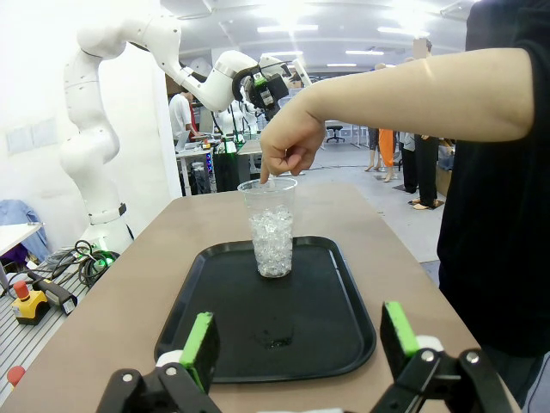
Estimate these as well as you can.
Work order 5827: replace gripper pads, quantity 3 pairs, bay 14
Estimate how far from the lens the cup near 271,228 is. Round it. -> 44 cm.
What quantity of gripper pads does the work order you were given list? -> 3 pairs
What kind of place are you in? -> You are in a bright indoor space that looks like a robotics lab or workshop.
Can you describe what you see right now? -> A person is reaching into a clear cup of shiny, transparent pieces on a black tray, with a white robot arm and some people in the background.
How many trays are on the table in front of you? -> One tray
